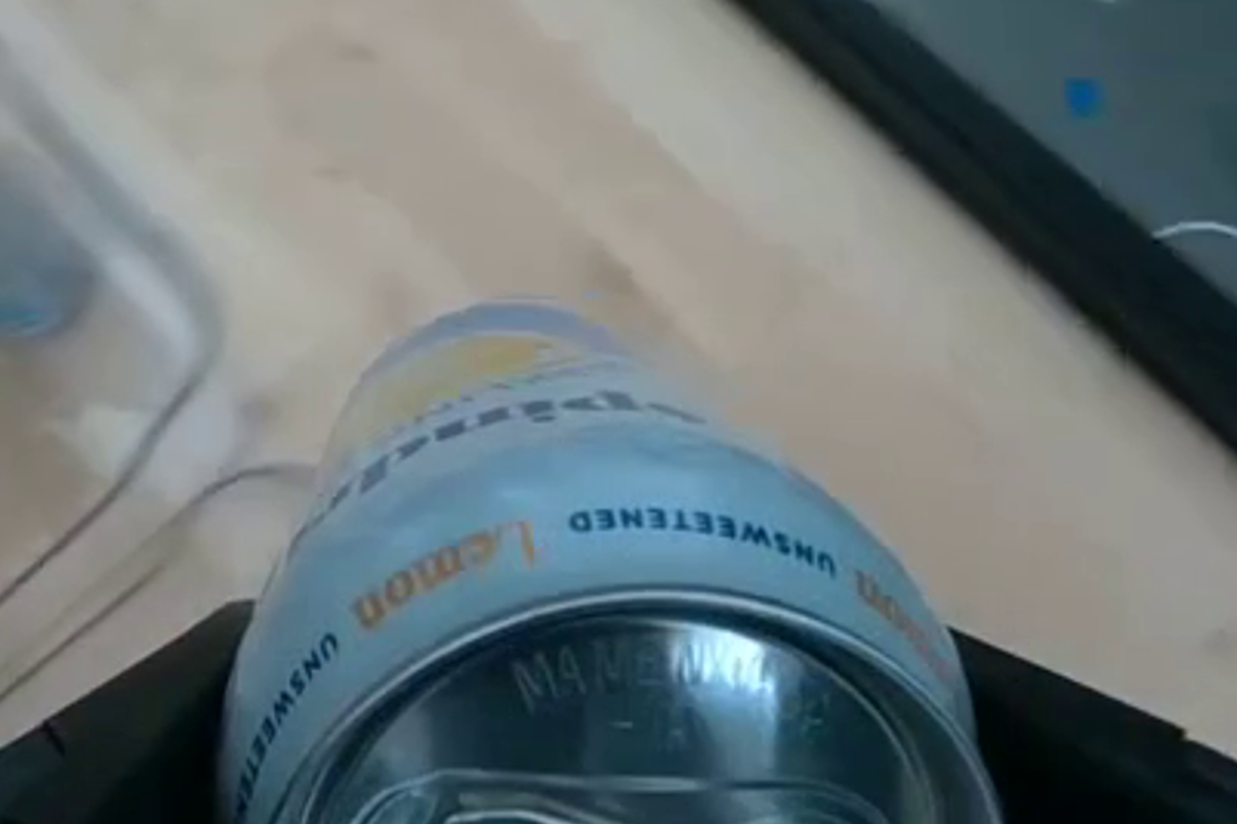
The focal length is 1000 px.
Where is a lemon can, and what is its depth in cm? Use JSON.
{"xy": [615, 754], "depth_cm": 7.2}
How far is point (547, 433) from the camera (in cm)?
8.9
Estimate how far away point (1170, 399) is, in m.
0.376
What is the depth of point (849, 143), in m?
0.393
